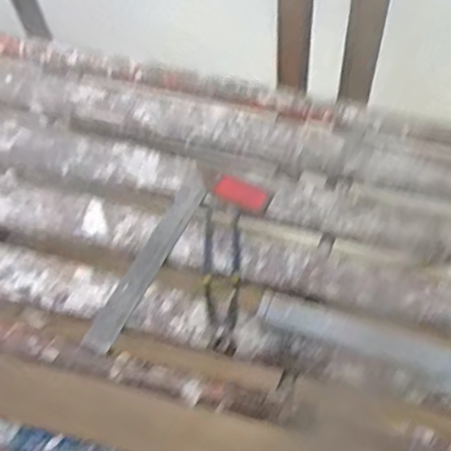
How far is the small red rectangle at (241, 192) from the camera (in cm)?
85.2
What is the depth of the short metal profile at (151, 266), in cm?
78.9
